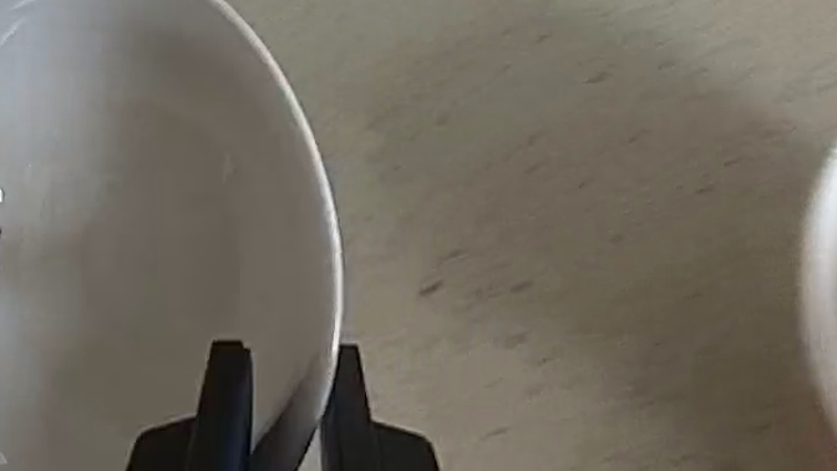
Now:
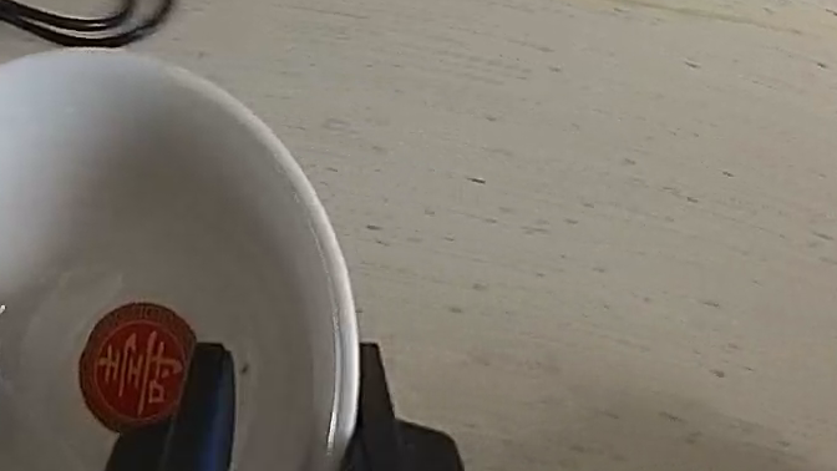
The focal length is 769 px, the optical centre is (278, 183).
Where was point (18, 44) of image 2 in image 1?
out of view
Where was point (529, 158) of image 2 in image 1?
[775, 7]
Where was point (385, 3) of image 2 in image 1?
out of view
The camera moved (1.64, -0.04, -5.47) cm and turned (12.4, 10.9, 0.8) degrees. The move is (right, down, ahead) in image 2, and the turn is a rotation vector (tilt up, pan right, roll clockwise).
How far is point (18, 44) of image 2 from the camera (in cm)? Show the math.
Match in image 1: out of view, so can't triangulate
Estimated depth ≈ 40.1 cm
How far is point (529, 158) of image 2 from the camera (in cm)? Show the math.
Match in image 1: (775, 7)
Lens distortion: too large to triangulate
Estimated depth ≈ 29.0 cm
